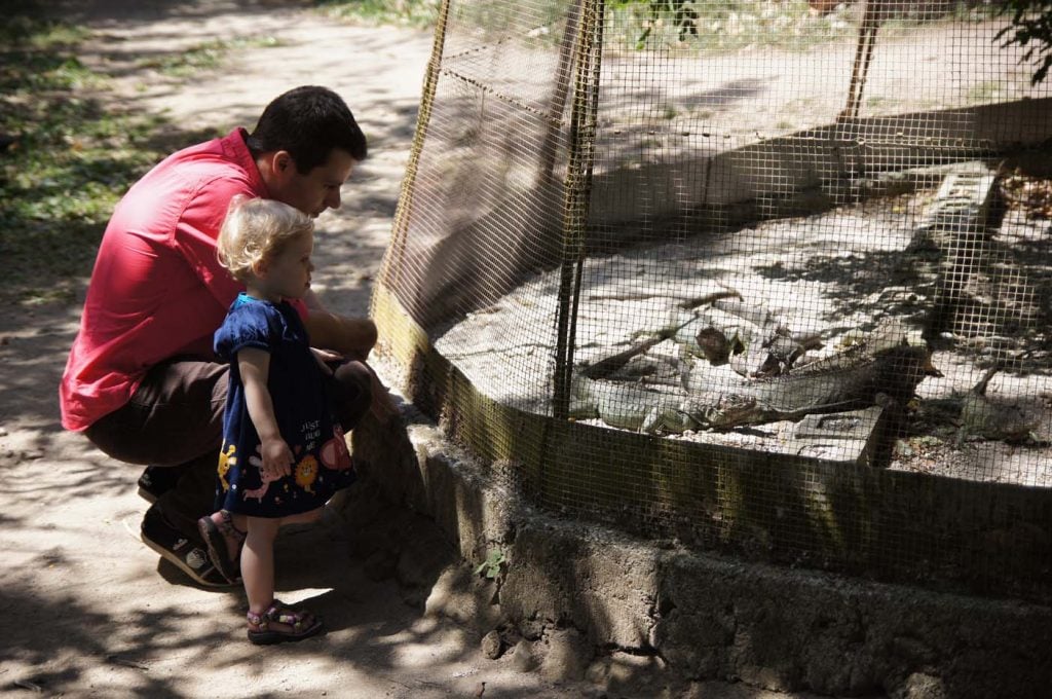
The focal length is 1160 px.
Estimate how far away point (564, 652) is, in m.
3.109
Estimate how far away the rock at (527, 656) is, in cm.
313.9
